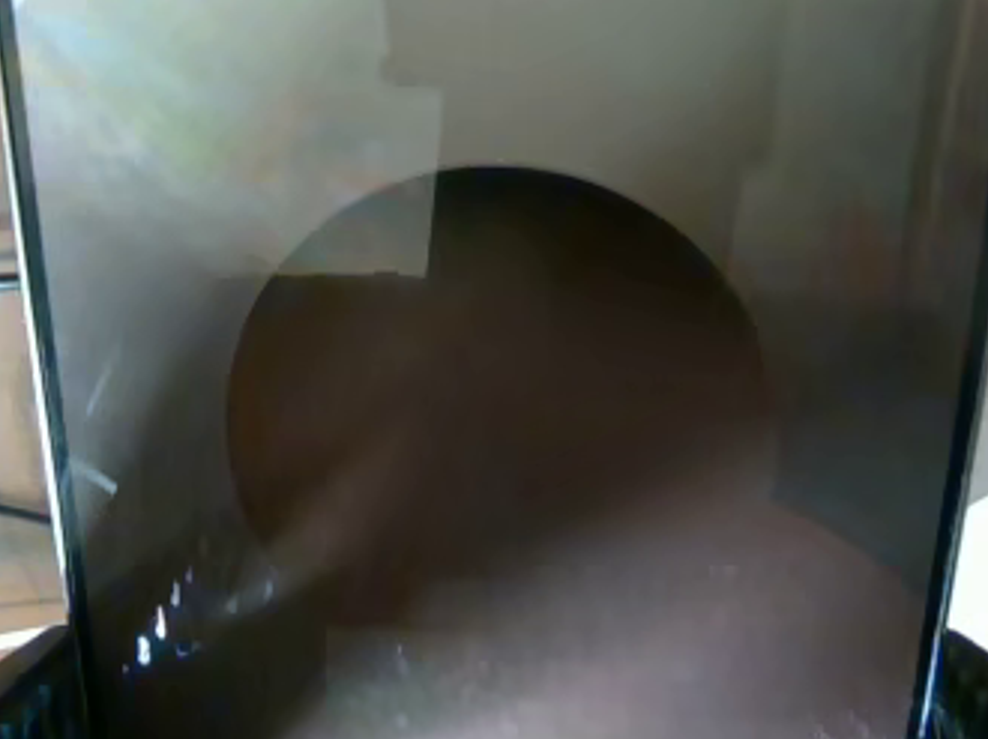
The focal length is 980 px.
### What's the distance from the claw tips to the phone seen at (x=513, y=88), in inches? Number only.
2.2

